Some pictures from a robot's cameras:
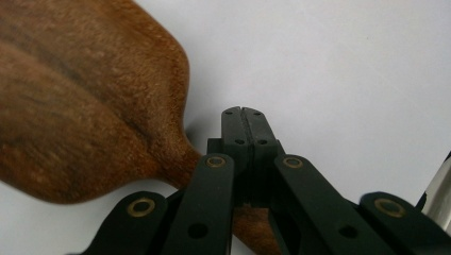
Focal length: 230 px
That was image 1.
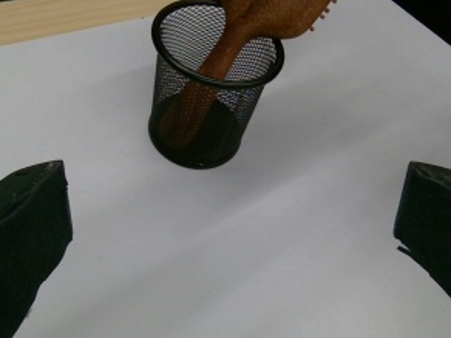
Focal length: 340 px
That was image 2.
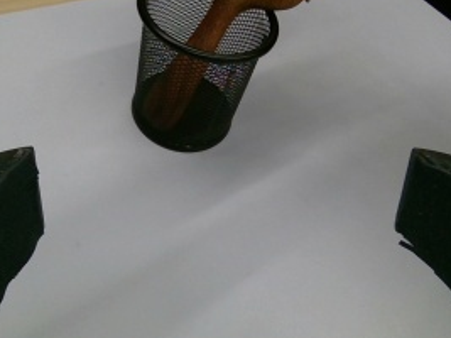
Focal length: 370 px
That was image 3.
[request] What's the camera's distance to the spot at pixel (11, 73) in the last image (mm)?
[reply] 278
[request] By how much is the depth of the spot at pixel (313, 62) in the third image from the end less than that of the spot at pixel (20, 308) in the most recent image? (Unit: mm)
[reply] 63
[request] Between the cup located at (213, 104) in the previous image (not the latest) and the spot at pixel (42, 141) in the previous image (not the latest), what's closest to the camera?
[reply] cup located at (213, 104) in the previous image (not the latest)
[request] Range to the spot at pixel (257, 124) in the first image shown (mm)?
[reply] 93
